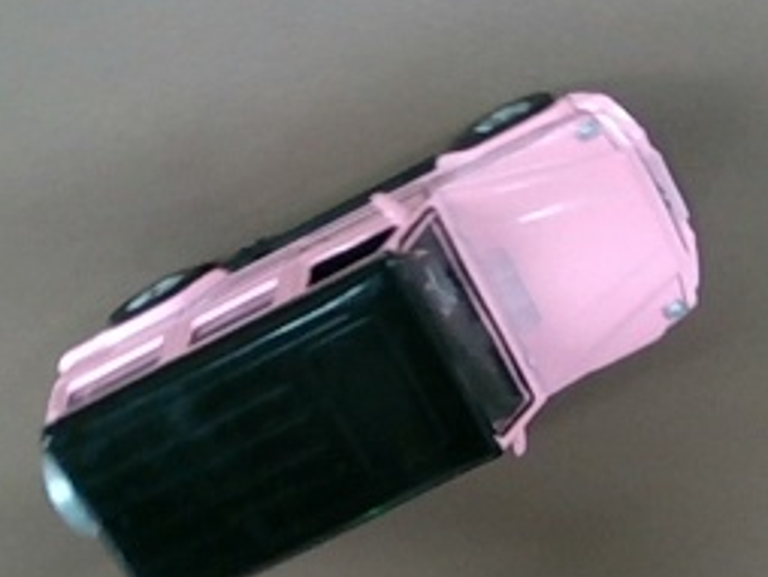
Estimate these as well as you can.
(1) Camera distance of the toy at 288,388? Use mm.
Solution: Along the camera's viewing axis, the toy at 288,388 is 198 millimeters out.
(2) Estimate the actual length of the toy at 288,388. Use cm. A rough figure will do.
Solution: The estimated length of the toy at 288,388 is 13 centimeters.
